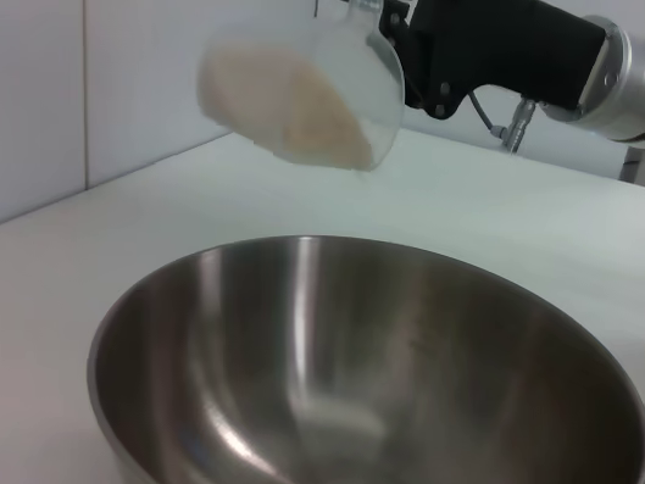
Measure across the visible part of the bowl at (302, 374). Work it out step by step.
True span ≈ 21.9 cm
Edge pixels: (88, 375), (626, 375)
Span in pixels = 626 - 88 = 538 px
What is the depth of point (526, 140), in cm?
89.0
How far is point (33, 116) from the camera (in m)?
0.569
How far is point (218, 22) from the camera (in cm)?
75.7
